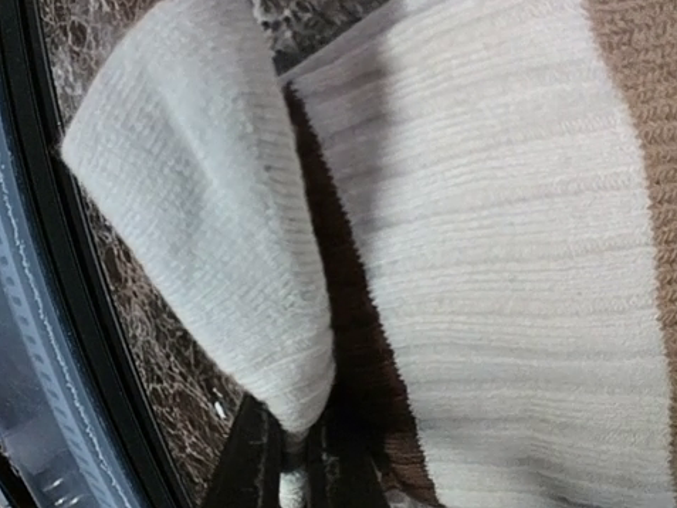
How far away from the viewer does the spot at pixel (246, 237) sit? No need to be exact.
approx. 6 centimeters
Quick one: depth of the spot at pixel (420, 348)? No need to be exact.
approx. 7 centimeters
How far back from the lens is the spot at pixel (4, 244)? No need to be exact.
approx. 19 centimeters
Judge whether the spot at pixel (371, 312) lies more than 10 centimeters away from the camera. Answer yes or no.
no
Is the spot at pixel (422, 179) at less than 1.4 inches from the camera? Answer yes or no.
no
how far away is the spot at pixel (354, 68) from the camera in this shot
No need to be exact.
approx. 6 centimeters
